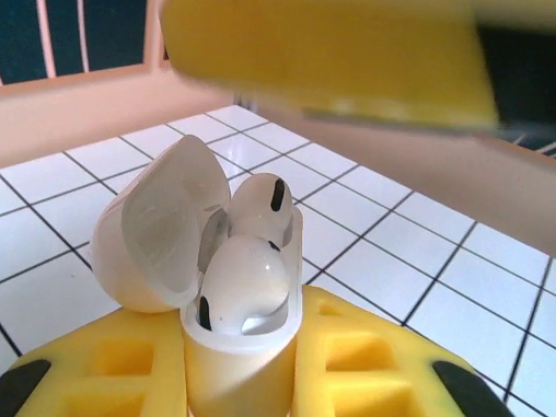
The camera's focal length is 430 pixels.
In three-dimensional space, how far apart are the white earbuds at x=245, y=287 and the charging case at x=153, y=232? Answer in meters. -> approx. 0.018 m
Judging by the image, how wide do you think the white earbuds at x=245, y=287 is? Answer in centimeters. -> approx. 1.4 cm
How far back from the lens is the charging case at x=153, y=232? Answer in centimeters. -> approx. 7.3 cm
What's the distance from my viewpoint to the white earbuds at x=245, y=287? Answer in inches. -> approx. 2.7 in
